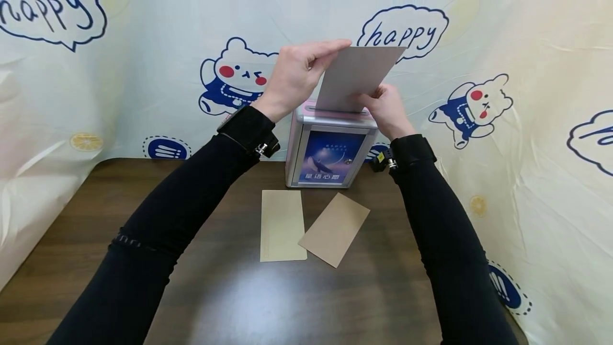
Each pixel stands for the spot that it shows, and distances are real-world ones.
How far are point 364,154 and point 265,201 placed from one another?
301 millimetres

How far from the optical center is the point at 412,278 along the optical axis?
20.83 inches

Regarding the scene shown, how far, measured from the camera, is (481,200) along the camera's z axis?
1.854 ft

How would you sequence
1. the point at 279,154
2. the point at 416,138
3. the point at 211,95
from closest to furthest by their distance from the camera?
the point at 416,138 < the point at 211,95 < the point at 279,154

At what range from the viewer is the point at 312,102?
1.675 ft

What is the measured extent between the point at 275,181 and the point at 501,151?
0.57m

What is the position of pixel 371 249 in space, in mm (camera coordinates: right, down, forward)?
(160, 220, 572)

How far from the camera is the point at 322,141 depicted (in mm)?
534

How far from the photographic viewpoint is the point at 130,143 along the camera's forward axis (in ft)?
2.06

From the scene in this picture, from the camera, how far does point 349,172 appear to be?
25.14 inches

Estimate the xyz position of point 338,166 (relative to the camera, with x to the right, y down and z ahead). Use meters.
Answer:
(0.083, -0.016, 0.615)

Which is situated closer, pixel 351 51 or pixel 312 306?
pixel 351 51

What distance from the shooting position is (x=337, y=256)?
0.54 meters

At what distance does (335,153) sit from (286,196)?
0.649ft

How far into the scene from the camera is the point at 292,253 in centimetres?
52.6

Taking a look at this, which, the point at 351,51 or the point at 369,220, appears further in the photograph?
the point at 369,220

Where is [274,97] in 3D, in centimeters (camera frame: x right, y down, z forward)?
(-4.4, -10.9, 29.3)

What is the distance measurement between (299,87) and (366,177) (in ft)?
1.57

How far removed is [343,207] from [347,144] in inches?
7.82

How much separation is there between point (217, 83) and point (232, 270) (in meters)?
0.46

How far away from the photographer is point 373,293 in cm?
49.6

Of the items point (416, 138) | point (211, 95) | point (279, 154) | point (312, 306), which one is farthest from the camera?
point (279, 154)

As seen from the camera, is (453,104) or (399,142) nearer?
(399,142)
